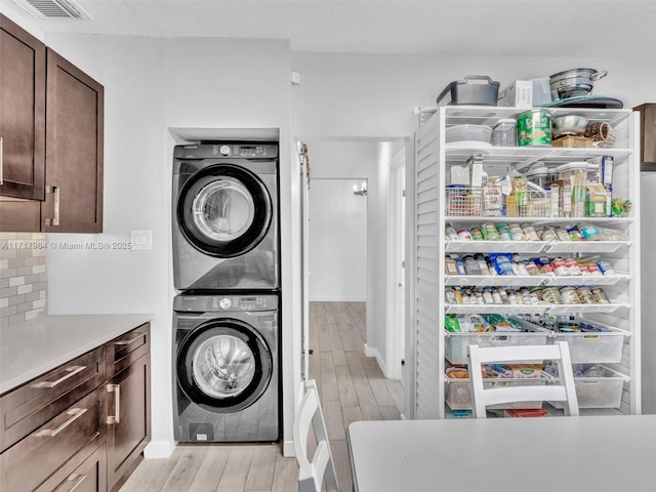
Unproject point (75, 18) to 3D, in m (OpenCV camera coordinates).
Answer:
(-1.39, -1.25, 2.30)

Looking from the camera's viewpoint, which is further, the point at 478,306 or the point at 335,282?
the point at 335,282

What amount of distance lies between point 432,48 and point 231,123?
137cm

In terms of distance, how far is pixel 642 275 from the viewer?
262cm

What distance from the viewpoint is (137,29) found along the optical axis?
2408 millimetres

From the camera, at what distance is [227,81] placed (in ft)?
8.20

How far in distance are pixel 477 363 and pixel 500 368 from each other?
905 mm

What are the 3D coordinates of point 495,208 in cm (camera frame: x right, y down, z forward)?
(93, -21, 232)

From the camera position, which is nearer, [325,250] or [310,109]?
[310,109]

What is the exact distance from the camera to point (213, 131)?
2.58 metres

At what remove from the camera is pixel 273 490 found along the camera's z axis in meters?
2.18

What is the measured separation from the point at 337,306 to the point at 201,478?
5379 millimetres

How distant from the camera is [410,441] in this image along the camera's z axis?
126cm

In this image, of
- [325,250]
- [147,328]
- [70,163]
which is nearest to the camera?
[70,163]

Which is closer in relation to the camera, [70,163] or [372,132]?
[70,163]

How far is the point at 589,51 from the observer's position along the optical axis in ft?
8.87

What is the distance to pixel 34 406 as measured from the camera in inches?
58.2

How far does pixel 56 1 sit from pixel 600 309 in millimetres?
3379

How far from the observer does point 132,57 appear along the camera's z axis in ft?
8.13

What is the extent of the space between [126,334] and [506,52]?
2879 mm

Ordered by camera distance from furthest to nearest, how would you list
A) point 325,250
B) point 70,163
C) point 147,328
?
point 325,250 → point 147,328 → point 70,163

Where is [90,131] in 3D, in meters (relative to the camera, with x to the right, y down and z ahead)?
(-1.30, -0.63, 2.29)

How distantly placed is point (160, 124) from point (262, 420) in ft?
6.26
